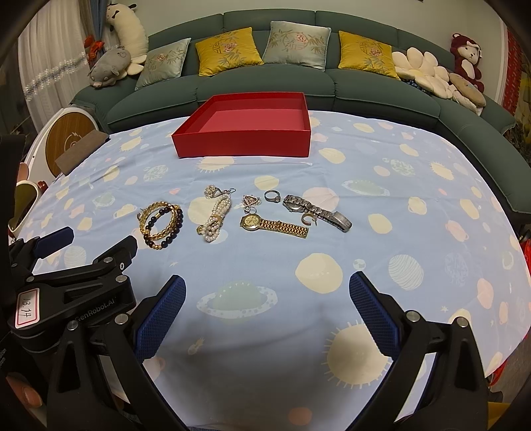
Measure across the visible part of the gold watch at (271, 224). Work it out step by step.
True size ≈ 7.9 cm
Edge pixels: (241, 220), (308, 229)
Size in the image = sqrt((308 - 241)^2 + (229 - 220)^2) = 68 px
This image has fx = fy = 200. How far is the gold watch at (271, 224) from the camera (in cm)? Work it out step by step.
Distance = focal length * true size / size in the image = 200 * 7.9 / 68 = 23.2 cm
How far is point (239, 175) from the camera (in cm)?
30.1
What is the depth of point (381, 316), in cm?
7.0
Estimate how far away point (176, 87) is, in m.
0.921
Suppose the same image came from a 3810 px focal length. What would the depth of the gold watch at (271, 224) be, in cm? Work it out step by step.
Distance = focal length * true size / size in the image = 3810 * 7.9 / 68 = 442.6 cm
